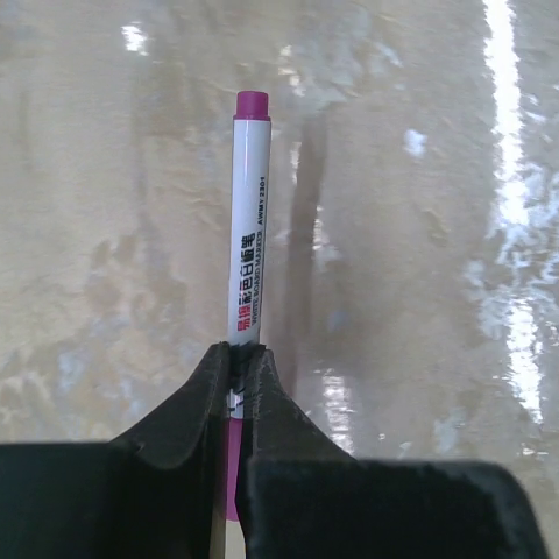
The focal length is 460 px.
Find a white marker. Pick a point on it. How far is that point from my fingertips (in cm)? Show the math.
Where the fingertips would meet: at (241, 358), depth ≈ 14.8 cm
White marker: at (250, 119), depth ≈ 12.4 cm
Forward = object depth - fingertip depth = 12.4 - 14.8 = -2.4 cm
Right of the fingertips ≈ 0.4 cm
Down from the fingertips ≈ -6.9 cm
Total distance = sqrt(forward^2 + right^2 + down^2) = sqrt((-2.4)^2 + 0.4^2 + (-6.9)^2) = 7.3 cm
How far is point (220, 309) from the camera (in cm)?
18.9
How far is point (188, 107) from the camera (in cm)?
17.8
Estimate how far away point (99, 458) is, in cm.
3.3
